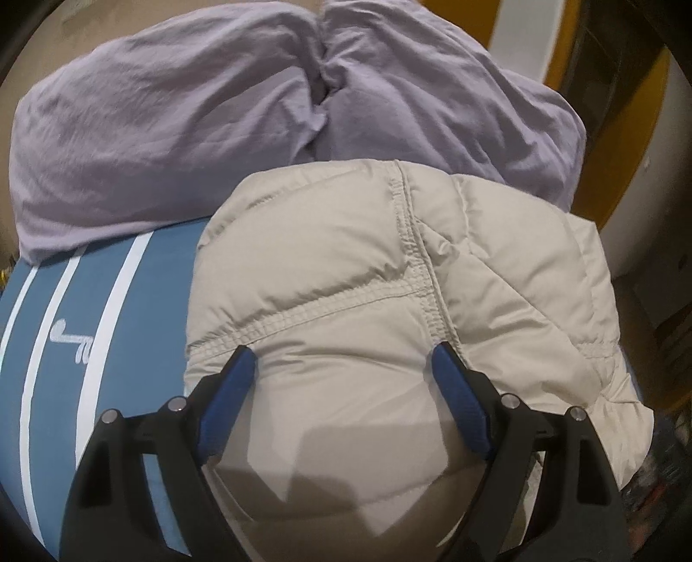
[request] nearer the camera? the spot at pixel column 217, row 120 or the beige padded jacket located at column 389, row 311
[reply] beige padded jacket located at column 389, row 311
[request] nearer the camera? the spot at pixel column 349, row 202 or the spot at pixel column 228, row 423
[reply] spot at pixel column 228, row 423
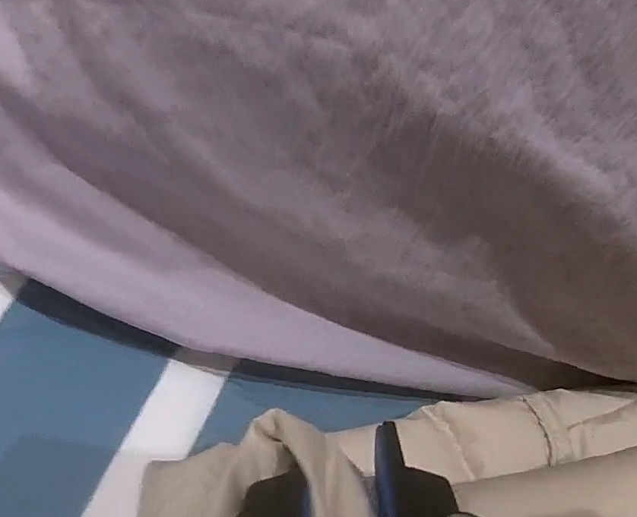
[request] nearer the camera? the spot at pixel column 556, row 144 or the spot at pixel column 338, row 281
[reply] spot at pixel column 556, row 144
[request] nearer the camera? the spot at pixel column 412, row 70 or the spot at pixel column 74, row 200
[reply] spot at pixel column 412, row 70
